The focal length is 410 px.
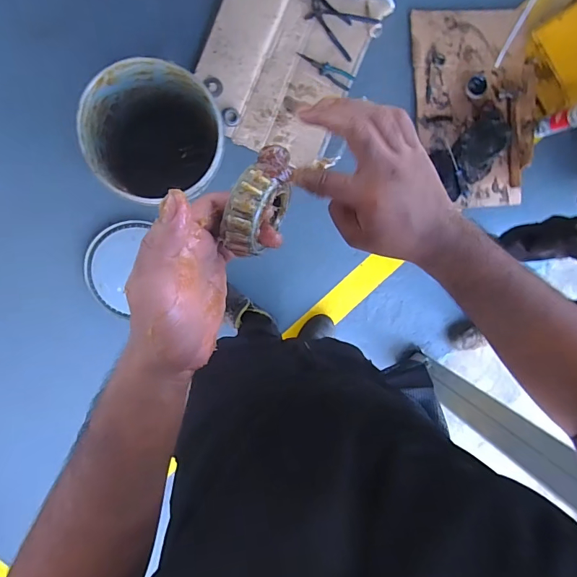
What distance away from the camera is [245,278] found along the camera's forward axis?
1378 millimetres

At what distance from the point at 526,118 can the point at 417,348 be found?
0.909 meters

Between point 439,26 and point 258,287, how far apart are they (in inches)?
42.20

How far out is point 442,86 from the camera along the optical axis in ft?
4.447

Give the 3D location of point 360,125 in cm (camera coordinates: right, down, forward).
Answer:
(5.3, -11.8, 29.0)

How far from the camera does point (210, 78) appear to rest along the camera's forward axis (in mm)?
1248

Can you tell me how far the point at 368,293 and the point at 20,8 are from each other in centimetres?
139.1

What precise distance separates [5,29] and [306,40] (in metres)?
0.911

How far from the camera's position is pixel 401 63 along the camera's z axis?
1.341 meters

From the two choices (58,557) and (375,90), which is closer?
(58,557)

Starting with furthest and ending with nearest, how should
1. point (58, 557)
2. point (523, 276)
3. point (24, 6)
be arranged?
1. point (24, 6)
2. point (523, 276)
3. point (58, 557)

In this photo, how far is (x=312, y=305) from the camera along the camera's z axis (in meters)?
1.408

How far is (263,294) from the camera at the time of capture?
139.9 centimetres

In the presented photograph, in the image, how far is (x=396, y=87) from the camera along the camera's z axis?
1340 millimetres

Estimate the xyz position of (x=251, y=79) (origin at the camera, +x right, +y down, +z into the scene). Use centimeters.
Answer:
(-11.5, -66.6, 128.1)

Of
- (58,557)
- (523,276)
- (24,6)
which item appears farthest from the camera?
(24,6)

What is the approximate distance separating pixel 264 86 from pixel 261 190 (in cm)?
116.8

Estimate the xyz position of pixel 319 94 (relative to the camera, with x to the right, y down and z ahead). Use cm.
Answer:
(10.3, -63.0, 130.0)

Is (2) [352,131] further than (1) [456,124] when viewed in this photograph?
No

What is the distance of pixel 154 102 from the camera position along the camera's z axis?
1.155m

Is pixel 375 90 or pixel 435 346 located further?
pixel 435 346

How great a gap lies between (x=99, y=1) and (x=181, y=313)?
1.448 meters

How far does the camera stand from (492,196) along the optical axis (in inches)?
56.49
